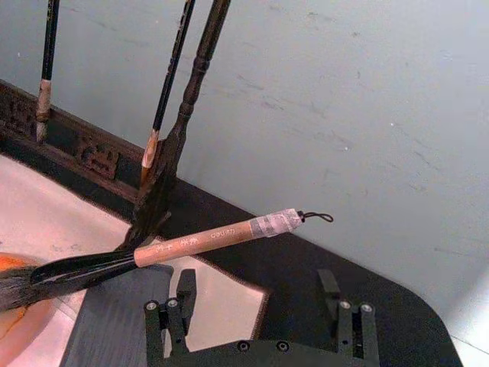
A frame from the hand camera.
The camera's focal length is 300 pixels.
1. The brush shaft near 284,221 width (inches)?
0.5in
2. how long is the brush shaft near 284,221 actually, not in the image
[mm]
115mm
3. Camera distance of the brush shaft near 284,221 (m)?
0.198m
